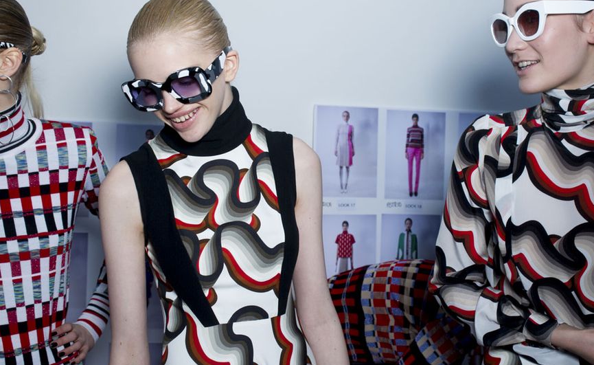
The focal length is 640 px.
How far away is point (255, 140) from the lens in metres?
1.42

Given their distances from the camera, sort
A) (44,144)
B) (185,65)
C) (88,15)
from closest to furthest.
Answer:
1. (185,65)
2. (44,144)
3. (88,15)

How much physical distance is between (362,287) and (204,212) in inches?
39.9

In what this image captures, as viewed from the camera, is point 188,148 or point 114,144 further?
point 114,144

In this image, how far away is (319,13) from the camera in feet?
8.07

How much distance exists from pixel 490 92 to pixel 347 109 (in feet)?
1.96

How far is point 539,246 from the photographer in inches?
55.7

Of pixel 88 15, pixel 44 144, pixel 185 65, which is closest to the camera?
pixel 185 65

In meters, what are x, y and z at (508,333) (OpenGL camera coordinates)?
(0.46, -0.33, -1.37)

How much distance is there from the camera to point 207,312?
1.31m

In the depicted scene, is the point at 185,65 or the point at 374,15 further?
the point at 374,15

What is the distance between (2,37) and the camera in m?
1.58

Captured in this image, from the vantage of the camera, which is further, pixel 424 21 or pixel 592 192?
pixel 424 21

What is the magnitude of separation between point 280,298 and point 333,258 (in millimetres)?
1185

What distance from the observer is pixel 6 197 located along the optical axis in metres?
1.58

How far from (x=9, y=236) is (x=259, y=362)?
0.73 metres

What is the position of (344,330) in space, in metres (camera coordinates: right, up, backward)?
(0.17, -0.52, -2.24)

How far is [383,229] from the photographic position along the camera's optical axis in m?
2.57

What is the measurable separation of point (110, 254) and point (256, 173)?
0.35 meters

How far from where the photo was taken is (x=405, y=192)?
8.45 ft

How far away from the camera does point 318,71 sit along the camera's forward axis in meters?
2.47

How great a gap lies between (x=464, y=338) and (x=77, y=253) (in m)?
1.38

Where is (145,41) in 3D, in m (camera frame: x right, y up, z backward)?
(-0.31, 0.29, -1.30)
